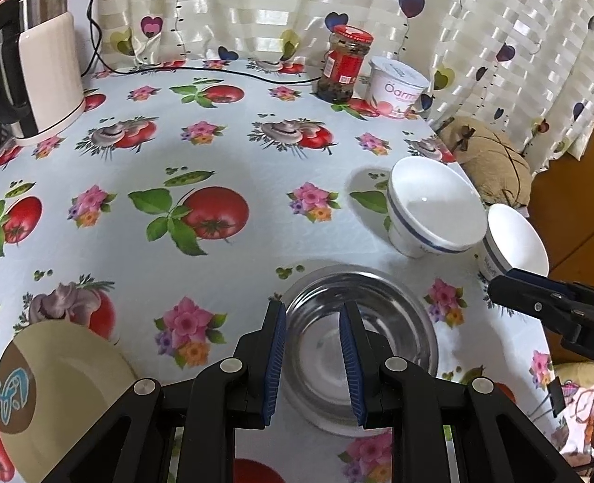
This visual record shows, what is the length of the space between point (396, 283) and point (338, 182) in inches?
6.08

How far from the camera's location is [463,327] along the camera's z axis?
25.0cm

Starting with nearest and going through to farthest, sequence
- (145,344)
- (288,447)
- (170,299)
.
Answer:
1. (288,447)
2. (145,344)
3. (170,299)

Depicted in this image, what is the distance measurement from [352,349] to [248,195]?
231 mm

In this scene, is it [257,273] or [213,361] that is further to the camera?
[257,273]

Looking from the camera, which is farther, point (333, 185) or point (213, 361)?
point (333, 185)

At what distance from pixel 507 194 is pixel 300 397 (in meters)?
0.652

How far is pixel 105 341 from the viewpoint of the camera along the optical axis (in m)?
0.157

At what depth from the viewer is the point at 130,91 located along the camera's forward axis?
385mm

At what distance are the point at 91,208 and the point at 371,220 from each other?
0.995 ft

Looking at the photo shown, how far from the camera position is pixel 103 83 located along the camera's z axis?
0.392 metres

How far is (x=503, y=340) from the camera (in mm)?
248

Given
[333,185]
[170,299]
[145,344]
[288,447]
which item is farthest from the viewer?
[333,185]

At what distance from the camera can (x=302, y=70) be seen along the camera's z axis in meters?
0.515

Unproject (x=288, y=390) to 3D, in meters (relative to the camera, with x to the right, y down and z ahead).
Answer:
(-0.007, 0.109, 0.191)

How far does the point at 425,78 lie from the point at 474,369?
492mm

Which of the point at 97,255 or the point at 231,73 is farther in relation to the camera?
the point at 231,73

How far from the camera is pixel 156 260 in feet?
0.761

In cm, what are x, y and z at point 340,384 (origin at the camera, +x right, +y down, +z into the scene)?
(3.3, 11.2, 20.4)

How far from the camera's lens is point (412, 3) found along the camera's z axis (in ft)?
1.298

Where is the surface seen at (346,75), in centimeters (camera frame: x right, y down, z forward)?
(7.8, -26.9, 40.7)

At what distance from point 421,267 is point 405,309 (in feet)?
0.280

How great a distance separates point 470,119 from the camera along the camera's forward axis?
0.609m
